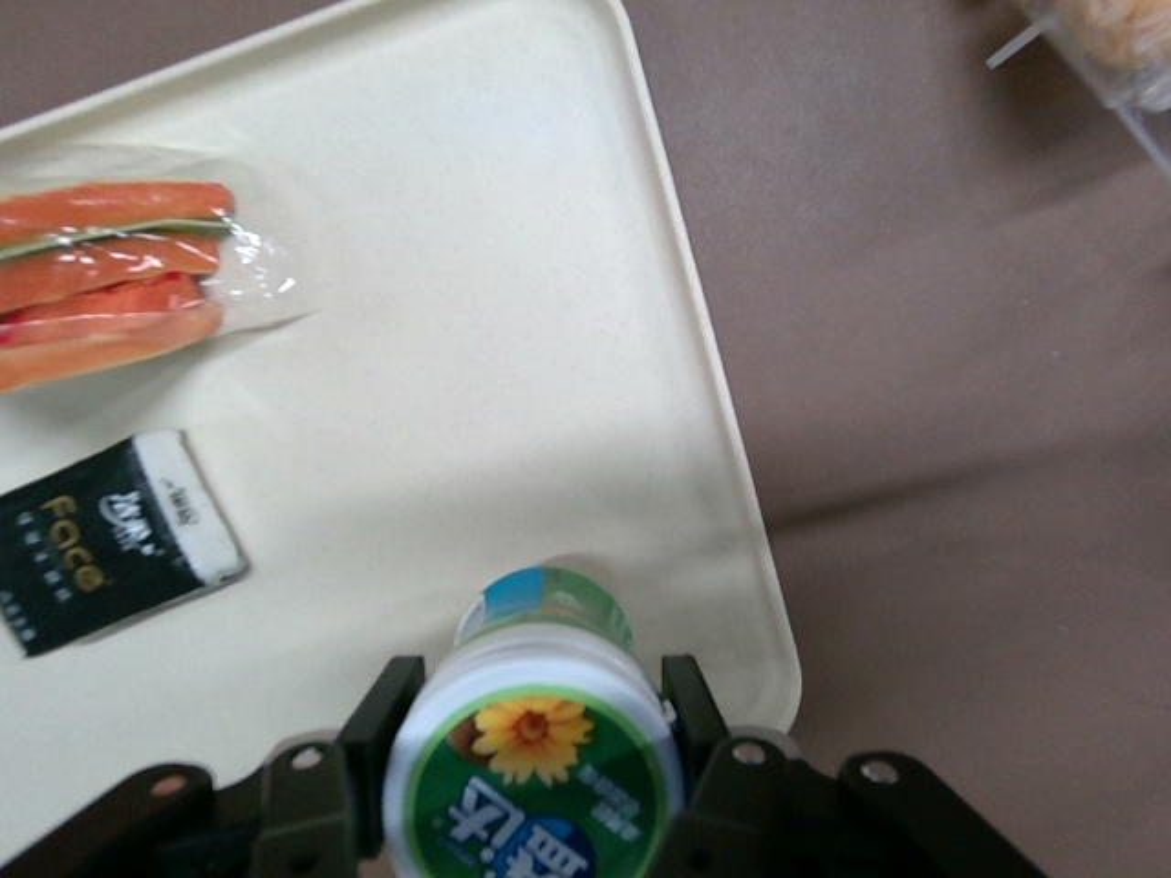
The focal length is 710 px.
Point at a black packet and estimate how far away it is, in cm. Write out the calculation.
Pixel: (112, 538)
Edges: (68, 467), (135, 613)
Span in pixels = √((135 - 68)² + (613 - 467)²) = 161 px
True span ≈ 5.1 cm
Distance from the camera = focal length · true span / span in pixels = 710 · 5.1 / 161 = 22.5 cm
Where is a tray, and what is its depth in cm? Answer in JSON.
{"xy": [494, 401], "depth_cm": 23.2}
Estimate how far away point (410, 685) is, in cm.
13.9
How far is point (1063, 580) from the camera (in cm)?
22.4
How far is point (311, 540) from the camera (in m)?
0.245
